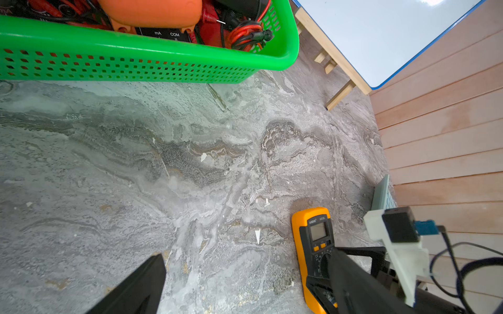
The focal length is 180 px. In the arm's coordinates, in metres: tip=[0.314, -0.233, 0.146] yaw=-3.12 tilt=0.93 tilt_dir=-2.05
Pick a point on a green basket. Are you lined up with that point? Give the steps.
Green basket: at (46, 50)
Spot straight below the gripper: (185, 239)
Error right in the image ≈ -0.113 m
Error up in the image ≈ 0.109 m
Image right, in the arm's axes = (cos(yaw), sin(yaw)) = (cos(-3.12), sin(-3.12)) = (-1.000, -0.022)
Image up, in the arm's axes = (-sin(yaw), cos(yaw)) = (0.022, -1.000)
Move = error right * image right + error up * image up = -0.113 * (-1.000, -0.022) + 0.109 * (0.022, -1.000) = (0.115, -0.107) m
Goal = tip + move = (0.314, -0.233) + (0.115, -0.107) = (0.429, -0.340) m
Distance to move = sqrt(0.115^2 + (-0.107)^2) = 0.157 m
Lined up (within 0.02 m)? 0.157 >= 0.02, so no
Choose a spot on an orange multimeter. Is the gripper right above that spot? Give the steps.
Orange multimeter: at (311, 223)
Spot straight below the gripper: (185, 239)
Error right in the image ≈ 0.184 m
Error up in the image ≈ 0.015 m
Image right, in the arm's axes = (cos(yaw), sin(yaw)) = (cos(-3.12), sin(-3.12)) = (-1.000, -0.022)
Image up, in the arm's axes = (-sin(yaw), cos(yaw)) = (0.022, -1.000)
Move = error right * image right + error up * image up = 0.184 * (-1.000, -0.022) + 0.015 * (0.022, -1.000) = (-0.184, -0.019) m
Goal = tip + move = (0.314, -0.233) + (-0.184, -0.019) = (0.130, -0.252) m
Distance to move = sqrt((-0.184)^2 + (-0.019)^2) = 0.185 m
Lined up (within 0.02 m)? 0.185 >= 0.02, so no
